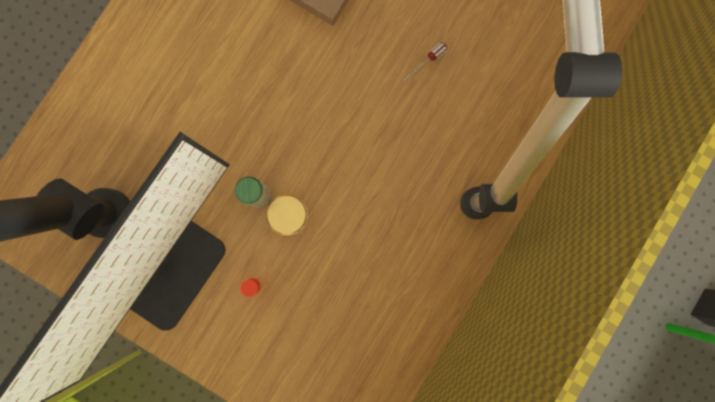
Along the viewing direction, how far away is the monitor @ [129, 274], in meters? Return JSON. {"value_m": 0.907}
Is it more than 3 metres from the camera to the screwdriver @ [433, 54]? Return JSON. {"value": false}
If I'm looking through this camera, how far away is the can @ [286, 214], in meters? Return JSON. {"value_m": 1.101}
Say how far the screwdriver @ [433, 54] is from the can @ [286, 214]. Give it in meters. Return JSON. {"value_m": 0.464}
